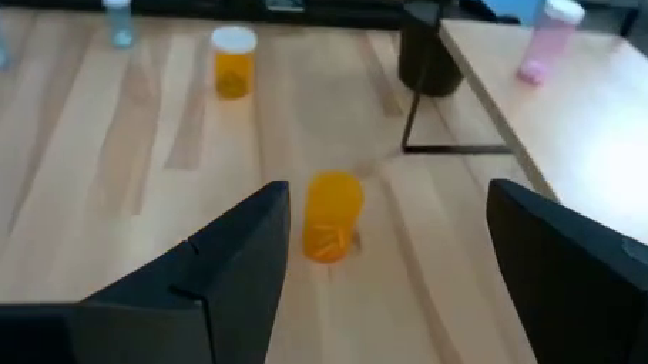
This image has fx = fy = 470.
Q: The orange bottle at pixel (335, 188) is the target. Which way does the white cap at pixel (234, 39) have to move in the image to reach it, right or left?
A: Right.
Q: Hey, can you tell me if the orange bottle is narrower than 2 inches? Yes or no?
A: Yes.
Q: On screen, must the orange bottle move down or up to reach the white cap at pixel (234, 39)?
A: Up.
